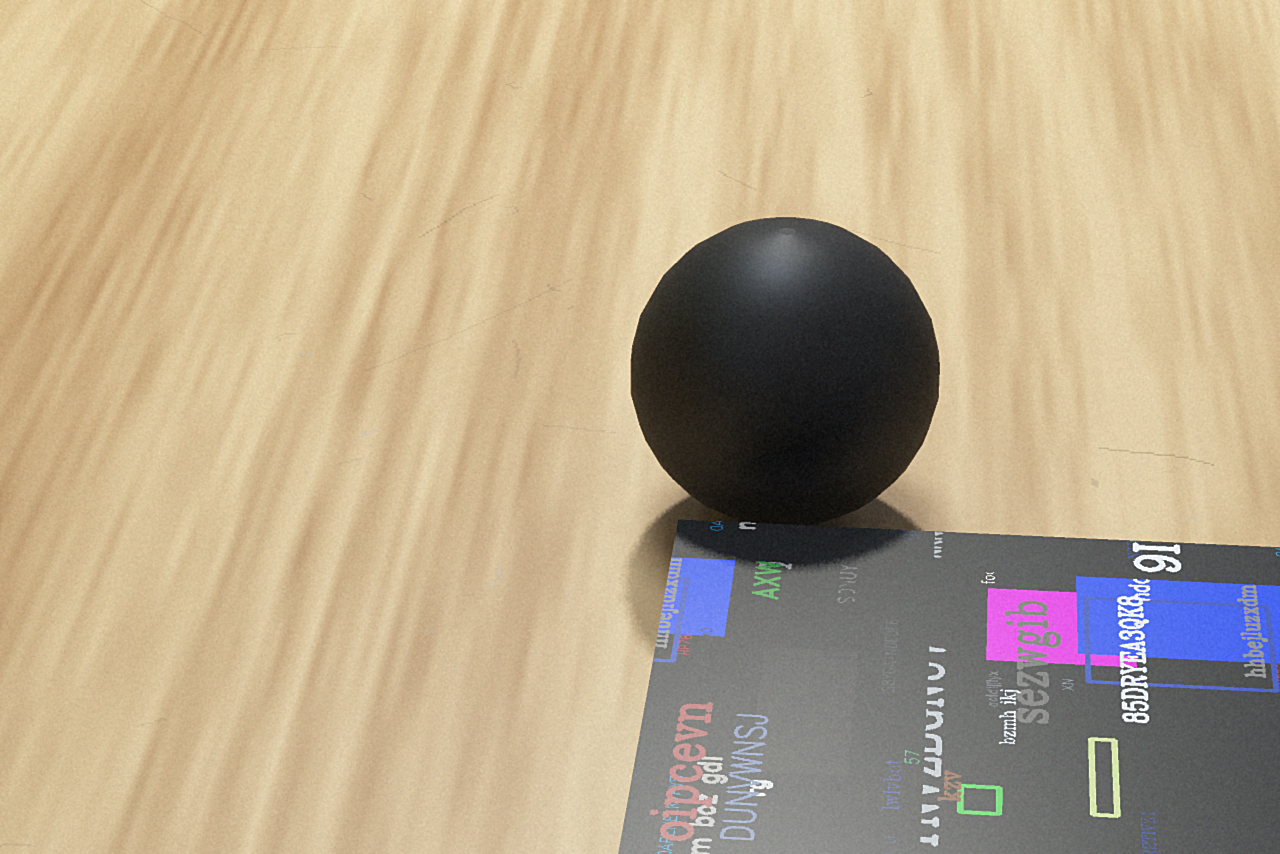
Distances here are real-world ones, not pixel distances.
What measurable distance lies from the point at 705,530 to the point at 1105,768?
73 millimetres

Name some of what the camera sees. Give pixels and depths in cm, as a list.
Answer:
- ball (785, 371): 45.3 cm

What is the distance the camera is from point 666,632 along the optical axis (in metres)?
0.43

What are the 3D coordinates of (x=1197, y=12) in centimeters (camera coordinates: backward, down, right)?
(-64.9, -7.8, 10.5)

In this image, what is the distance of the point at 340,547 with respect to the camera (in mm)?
475

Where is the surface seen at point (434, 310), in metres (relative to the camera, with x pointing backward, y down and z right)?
(-0.540, -0.018, -0.032)

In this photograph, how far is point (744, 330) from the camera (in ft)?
1.49

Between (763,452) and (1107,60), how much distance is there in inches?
7.82

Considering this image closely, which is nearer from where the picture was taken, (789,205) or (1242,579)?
(1242,579)

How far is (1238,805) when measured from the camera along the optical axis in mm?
397

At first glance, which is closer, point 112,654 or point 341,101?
point 112,654

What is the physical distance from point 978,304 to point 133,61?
0.18 meters

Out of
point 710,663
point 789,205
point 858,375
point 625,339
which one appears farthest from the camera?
point 789,205

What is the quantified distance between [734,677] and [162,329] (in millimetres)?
149

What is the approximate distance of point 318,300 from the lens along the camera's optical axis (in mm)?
543

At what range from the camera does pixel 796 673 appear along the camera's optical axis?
42.2 cm

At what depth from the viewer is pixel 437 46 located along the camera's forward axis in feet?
2.09

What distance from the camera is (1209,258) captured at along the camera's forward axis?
555 mm
